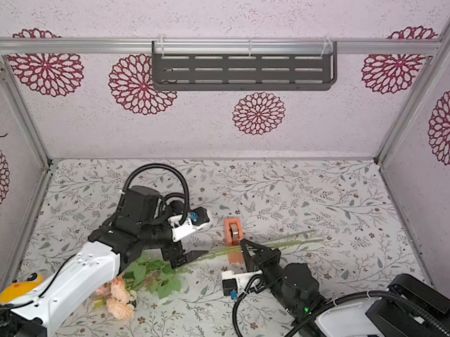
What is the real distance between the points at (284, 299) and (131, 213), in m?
0.367
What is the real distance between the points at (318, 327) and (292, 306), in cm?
6.9
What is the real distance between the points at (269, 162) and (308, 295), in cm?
65.0
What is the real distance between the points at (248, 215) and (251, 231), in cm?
6.0
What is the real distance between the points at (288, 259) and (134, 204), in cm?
53.3
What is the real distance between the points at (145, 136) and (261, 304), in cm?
65.9
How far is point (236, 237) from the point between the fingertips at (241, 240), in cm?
10.1
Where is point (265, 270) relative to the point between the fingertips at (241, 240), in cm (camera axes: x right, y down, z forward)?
4.1, 5.5, -8.7
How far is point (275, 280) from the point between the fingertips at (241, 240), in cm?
14.1
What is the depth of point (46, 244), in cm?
102.3
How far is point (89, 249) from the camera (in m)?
0.580
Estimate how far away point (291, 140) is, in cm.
122.7
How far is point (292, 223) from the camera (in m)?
1.076
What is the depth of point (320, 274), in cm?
96.6
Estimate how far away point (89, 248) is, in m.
0.583
